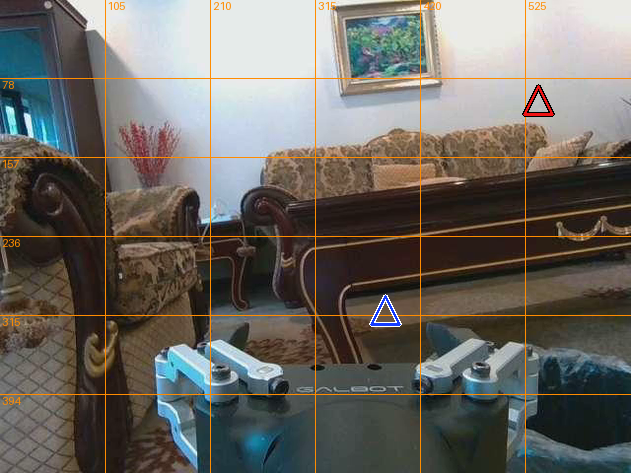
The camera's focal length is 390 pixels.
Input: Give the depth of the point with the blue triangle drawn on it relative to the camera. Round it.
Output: 1.8 meters
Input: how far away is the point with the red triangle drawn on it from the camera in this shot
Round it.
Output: 3.1 meters
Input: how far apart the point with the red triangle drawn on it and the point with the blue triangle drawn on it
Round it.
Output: 2.4 meters
